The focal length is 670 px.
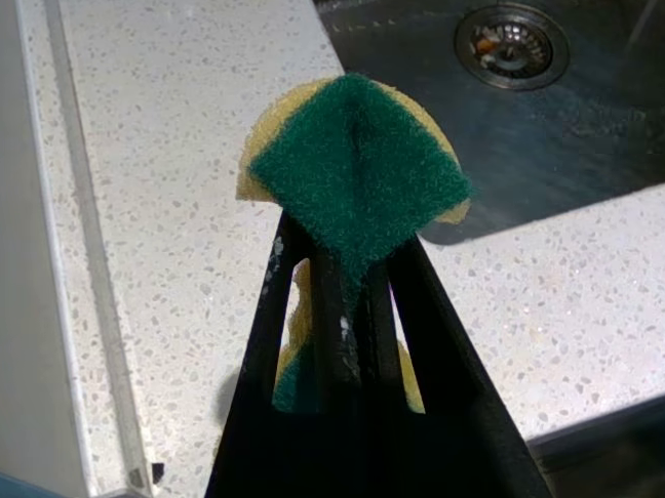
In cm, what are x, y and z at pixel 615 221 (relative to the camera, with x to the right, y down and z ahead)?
(14.4, -1.4, 35.4)

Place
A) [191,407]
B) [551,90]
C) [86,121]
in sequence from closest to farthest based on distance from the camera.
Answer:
[191,407], [86,121], [551,90]

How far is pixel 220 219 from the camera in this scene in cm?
34.0

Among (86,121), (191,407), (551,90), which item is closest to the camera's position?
(191,407)

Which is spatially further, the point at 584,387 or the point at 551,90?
the point at 551,90

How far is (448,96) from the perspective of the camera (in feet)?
2.221

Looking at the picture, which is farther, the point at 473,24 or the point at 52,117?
the point at 473,24

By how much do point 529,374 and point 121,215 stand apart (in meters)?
0.215

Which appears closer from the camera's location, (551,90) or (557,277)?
(557,277)

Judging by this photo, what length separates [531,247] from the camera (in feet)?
1.130

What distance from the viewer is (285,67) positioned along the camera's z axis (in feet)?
1.285

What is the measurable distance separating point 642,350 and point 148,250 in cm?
24.3

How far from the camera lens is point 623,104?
0.685m

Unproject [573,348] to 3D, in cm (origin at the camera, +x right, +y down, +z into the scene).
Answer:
(11.2, 4.7, 32.3)

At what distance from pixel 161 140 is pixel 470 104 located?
0.397m

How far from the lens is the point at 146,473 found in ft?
0.913

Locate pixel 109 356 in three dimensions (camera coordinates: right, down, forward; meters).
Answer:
(-0.102, 0.049, 0.296)

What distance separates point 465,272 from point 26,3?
27.6 cm

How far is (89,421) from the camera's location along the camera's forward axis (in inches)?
10.85

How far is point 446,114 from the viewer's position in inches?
26.24

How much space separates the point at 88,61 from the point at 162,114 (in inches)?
2.54

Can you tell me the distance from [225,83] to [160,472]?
0.717 feet

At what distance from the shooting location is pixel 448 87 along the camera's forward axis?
68.3 centimetres
